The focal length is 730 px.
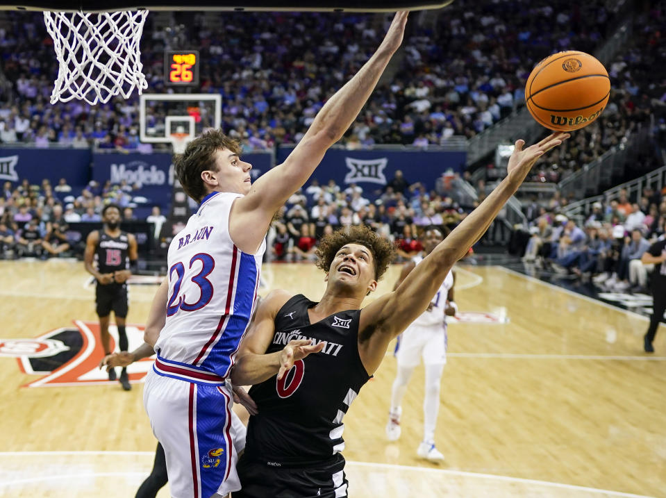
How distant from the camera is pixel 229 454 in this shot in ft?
8.81

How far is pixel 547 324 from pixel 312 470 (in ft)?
31.1

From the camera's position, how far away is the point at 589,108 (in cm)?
311

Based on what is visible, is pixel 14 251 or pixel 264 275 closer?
pixel 264 275

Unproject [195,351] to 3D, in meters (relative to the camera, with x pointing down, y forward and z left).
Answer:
(0.37, 2.62, 0.49)

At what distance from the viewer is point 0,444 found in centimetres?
584

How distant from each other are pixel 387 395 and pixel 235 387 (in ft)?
16.4

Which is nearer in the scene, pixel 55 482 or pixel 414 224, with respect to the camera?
pixel 55 482

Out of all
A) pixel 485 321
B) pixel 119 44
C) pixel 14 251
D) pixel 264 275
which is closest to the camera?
pixel 119 44

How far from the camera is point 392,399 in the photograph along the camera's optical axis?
6.20m

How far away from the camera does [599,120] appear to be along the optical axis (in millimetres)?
22875

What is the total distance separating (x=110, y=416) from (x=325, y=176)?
605 inches

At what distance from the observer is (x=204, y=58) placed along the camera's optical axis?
83.4ft

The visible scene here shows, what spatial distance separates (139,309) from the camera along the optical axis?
11.7 meters

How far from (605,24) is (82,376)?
25.0m

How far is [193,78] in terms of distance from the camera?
13.6 m

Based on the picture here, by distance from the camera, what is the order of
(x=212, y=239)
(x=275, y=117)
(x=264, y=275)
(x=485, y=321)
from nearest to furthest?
(x=212, y=239)
(x=485, y=321)
(x=264, y=275)
(x=275, y=117)

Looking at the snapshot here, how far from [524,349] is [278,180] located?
7942mm

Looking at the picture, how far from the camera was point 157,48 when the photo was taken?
25609mm

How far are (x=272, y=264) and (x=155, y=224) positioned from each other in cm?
320

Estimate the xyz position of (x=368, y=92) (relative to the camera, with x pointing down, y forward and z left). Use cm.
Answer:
(-55, 256, -12)

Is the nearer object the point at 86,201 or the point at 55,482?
the point at 55,482

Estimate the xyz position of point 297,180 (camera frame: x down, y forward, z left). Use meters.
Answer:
(-0.24, 2.53, 0.12)
